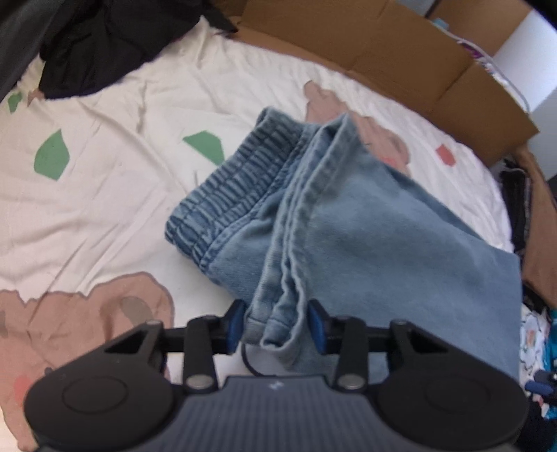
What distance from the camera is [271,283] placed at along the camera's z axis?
0.16 m

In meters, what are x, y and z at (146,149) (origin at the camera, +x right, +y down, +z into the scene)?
(-0.128, -0.093, 0.216)

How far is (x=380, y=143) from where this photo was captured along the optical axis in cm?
34.1

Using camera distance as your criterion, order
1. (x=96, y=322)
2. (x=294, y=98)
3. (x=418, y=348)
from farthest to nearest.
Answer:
1. (x=294, y=98)
2. (x=96, y=322)
3. (x=418, y=348)

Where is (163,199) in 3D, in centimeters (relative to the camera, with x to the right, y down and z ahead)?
(-10.2, -4.1, 21.3)

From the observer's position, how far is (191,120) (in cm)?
25.9

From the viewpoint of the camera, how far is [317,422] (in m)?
0.05

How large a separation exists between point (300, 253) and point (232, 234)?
0.151 feet

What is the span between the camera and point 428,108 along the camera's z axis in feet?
1.50

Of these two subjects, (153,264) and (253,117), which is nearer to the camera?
(153,264)

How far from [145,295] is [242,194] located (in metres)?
0.11

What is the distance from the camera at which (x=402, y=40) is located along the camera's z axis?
37.7cm

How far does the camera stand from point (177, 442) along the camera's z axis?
39 mm

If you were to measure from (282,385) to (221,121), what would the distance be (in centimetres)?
28.3

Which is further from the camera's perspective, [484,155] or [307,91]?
[484,155]

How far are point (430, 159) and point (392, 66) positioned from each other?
256mm

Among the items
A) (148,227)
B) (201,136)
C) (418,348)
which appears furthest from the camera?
(201,136)

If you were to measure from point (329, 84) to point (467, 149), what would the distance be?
0.35m

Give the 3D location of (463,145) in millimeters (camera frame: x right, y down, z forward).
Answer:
(423, -228, 447)

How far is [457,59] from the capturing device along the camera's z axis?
13.53 inches

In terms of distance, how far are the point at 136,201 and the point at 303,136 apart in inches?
6.24

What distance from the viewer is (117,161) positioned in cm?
20.7

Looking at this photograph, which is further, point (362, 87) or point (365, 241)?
point (362, 87)
